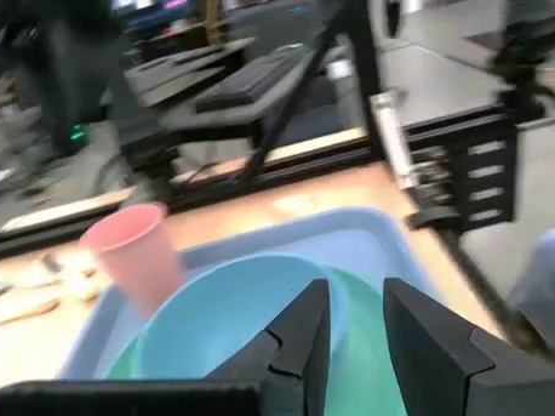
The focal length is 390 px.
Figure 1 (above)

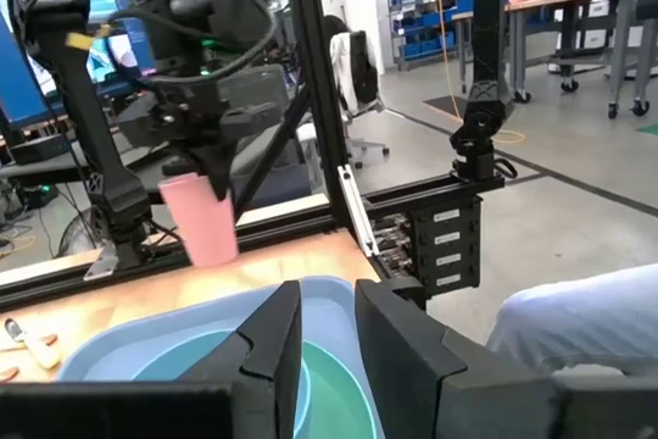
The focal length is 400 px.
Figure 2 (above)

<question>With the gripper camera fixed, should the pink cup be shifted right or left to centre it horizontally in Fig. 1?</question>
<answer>Right</answer>
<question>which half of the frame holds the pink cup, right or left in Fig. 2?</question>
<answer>Left</answer>
